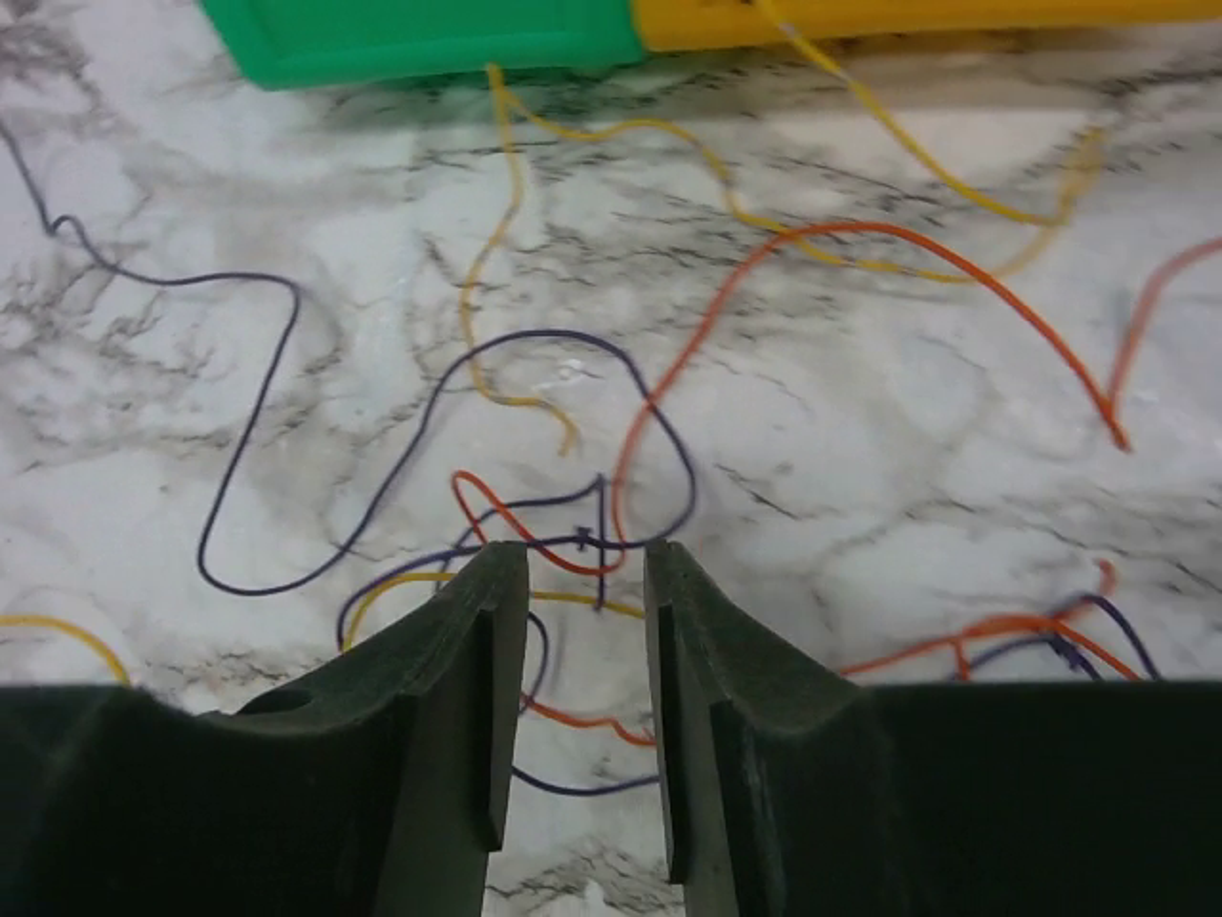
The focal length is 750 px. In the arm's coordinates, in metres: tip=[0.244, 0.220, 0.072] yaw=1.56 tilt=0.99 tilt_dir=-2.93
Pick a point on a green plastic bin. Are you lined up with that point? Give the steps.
Green plastic bin: at (287, 42)
Where the gripper would land if it went straight down: (662, 550)
Error right in the image ~ -0.092 m
Error up in the image ~ 0.140 m
Image right, in the arm's axes = (cos(yaw), sin(yaw)) = (cos(1.56), sin(1.56)) = (0.011, 1.000)
Image up, in the arm's axes = (-sin(yaw), cos(yaw)) = (-1.000, 0.011)
Move = error right * image right + error up * image up = -0.092 * (0.011, 1.000) + 0.140 * (-1.000, 0.011) = (-0.141, -0.090) m
Target = tip + move = (0.244, 0.220) + (-0.141, -0.090) = (0.103, 0.130) m
Length of the move = sqrt((-0.141)**2 + (-0.090)**2) = 0.167 m
Lined up (within 0.02 m)? 0.167 >= 0.02, so no
